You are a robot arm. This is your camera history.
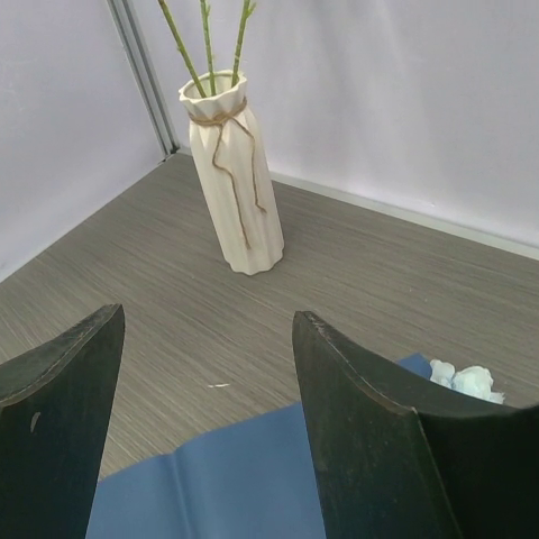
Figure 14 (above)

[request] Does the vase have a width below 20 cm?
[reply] Yes.
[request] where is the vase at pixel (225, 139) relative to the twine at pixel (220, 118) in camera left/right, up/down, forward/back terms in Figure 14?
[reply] Right: 0.6 cm; down: 1.8 cm; forward: 1.0 cm.
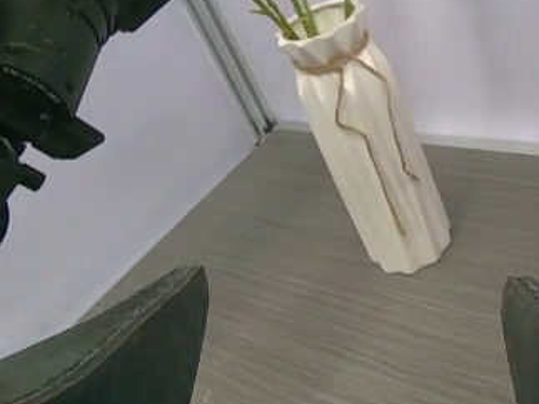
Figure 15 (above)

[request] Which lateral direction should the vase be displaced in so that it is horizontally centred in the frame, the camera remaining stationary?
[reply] Left.
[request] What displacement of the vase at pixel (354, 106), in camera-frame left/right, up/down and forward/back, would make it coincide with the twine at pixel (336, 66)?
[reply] Left: 1.3 cm; up: 2.7 cm; back: 1.4 cm.
